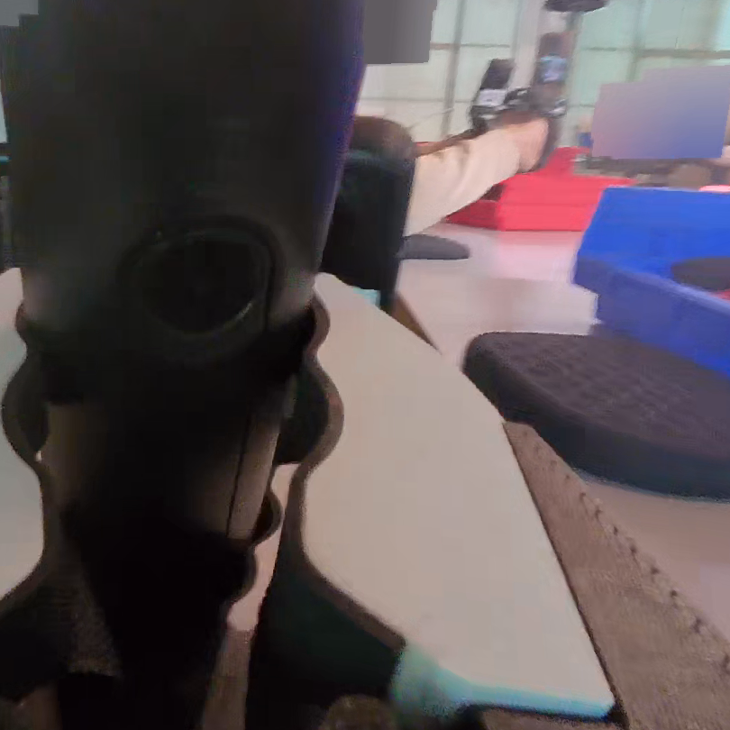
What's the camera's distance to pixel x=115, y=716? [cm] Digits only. 13.4
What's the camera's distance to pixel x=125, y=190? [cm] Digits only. 7.7
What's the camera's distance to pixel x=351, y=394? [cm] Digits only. 10.0
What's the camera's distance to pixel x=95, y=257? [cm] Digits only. 8.3
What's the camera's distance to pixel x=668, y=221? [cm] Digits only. 62.1
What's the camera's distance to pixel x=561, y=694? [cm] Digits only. 7.1
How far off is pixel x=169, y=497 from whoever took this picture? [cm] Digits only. 11.1
